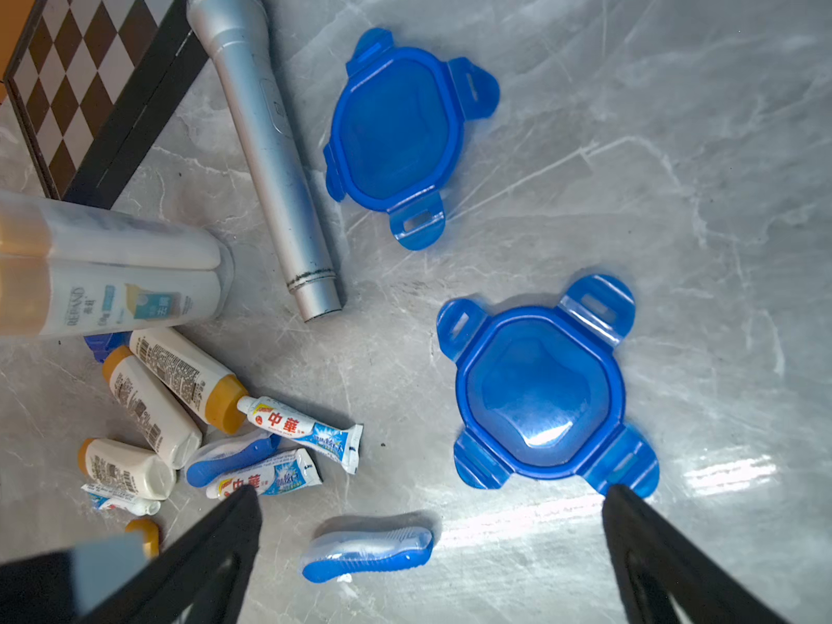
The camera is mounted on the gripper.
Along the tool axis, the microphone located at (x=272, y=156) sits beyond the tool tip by seventeen centimetres.
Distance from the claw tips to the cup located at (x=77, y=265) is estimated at twenty-four centimetres.
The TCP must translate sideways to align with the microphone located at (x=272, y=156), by ten centimetres to the left.
